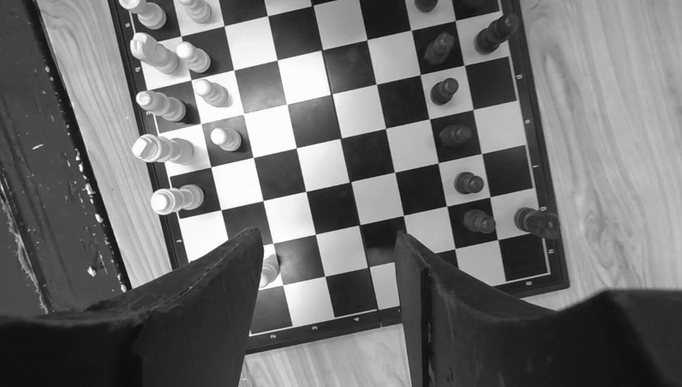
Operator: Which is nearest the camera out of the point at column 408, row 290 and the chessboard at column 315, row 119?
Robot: The point at column 408, row 290.
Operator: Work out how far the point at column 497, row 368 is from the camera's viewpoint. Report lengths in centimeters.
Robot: 5.4 centimeters.
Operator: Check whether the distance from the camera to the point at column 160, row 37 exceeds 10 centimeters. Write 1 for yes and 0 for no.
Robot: 1
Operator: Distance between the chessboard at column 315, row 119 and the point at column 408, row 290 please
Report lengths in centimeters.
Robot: 17.4 centimeters.
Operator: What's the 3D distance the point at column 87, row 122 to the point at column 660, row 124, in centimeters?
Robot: 43.4 centimeters.
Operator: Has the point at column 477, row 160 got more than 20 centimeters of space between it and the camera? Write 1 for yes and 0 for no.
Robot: 1
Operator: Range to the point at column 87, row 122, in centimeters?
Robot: 28.0 centimeters.
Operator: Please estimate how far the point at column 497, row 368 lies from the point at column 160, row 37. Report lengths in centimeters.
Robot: 28.9 centimeters.
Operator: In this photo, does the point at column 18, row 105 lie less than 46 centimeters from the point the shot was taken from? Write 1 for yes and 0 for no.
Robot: 1
